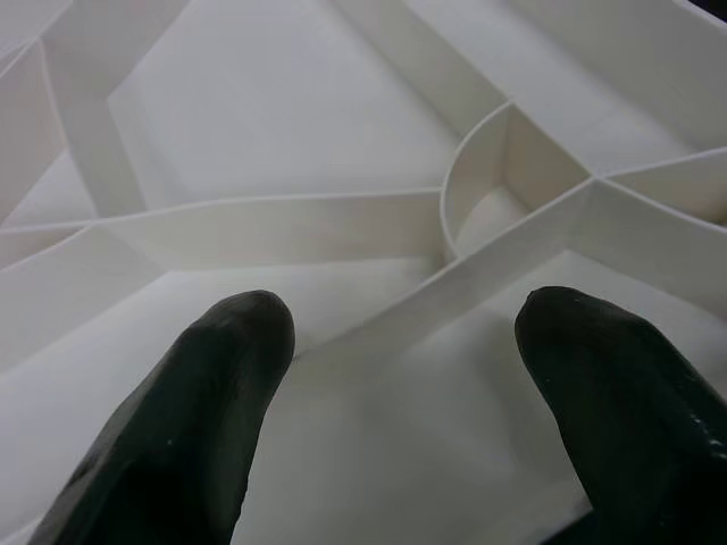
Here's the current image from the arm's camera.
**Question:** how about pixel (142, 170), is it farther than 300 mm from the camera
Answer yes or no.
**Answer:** no

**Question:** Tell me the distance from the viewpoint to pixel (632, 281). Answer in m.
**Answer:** Roughly 0.115 m from the viewpoint.

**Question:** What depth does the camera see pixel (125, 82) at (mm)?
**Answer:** Pixel (125, 82) sits about 205 mm away.

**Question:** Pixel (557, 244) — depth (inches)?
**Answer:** Close to 4.7 in.

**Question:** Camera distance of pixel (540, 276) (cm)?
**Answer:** Close to 12.2 cm.

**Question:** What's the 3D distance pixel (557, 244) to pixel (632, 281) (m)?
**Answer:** Close to 0.020 m.

